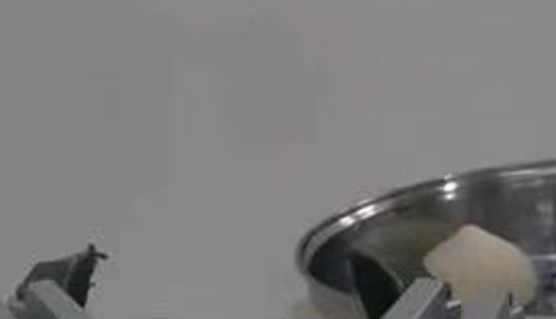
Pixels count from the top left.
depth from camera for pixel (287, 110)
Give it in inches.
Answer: 27.8 in.
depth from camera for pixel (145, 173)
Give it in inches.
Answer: 26.8 in.
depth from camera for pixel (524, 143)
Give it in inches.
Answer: 30.6 in.
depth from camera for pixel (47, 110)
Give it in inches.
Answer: 25.3 in.
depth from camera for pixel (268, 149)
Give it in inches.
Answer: 27.9 in.
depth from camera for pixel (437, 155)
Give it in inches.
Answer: 29.8 in.
